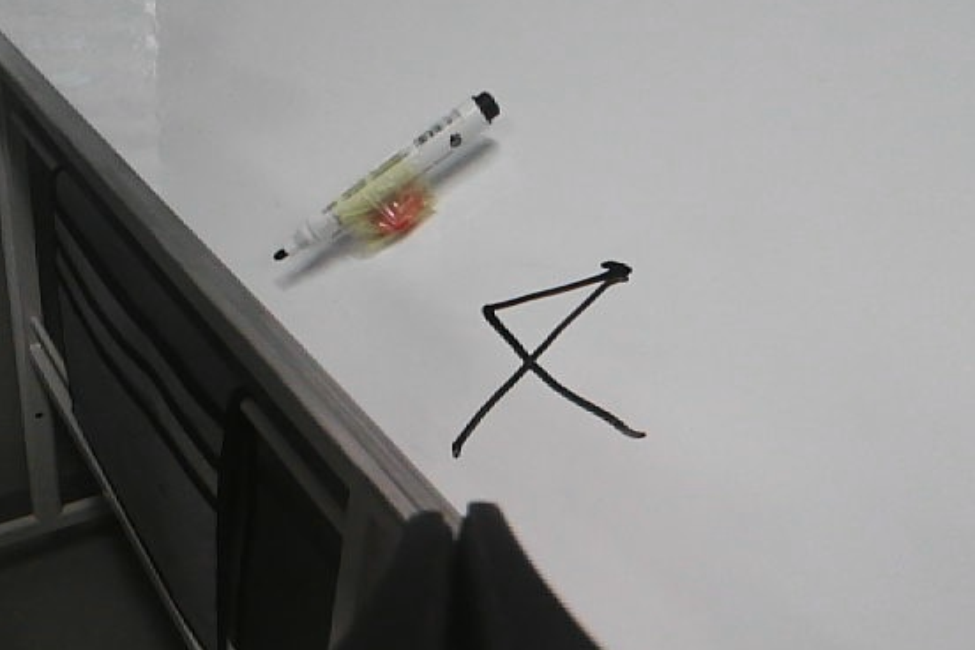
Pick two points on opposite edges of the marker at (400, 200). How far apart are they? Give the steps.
Physical size: about 3.2 cm
Edge pixels: (376, 169), (417, 222)
Size in pixels = sqrt((417 - 376)^2 + (222 - 169)^2) = 67 px
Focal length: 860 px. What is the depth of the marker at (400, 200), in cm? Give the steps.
Distance from the camera = focal length * physical size / size in pixels = 860 * 3.2 / 67 = 41.1 cm
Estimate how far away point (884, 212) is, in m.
0.322
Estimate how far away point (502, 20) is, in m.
0.464
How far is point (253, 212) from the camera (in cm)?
47.9
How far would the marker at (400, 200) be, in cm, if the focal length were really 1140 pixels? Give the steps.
Distance from the camera = focal length * physical size / size in pixels = 1140 * 3.2 / 67 = 54.4 cm
